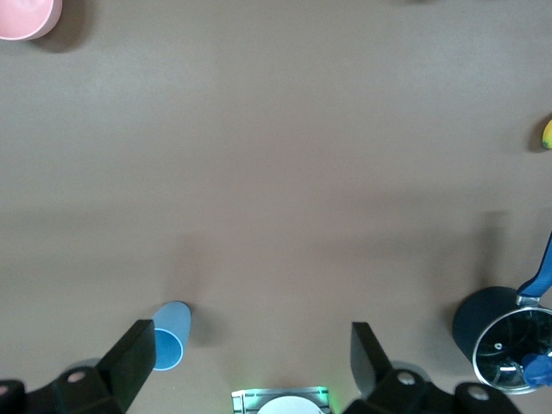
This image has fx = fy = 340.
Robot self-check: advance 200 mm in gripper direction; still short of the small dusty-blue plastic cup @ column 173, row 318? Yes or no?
Yes.
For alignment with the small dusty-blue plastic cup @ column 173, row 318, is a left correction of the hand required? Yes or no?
Yes.
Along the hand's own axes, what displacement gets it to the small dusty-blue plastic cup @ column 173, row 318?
Left by 162 mm, then down by 172 mm, then forward by 381 mm.
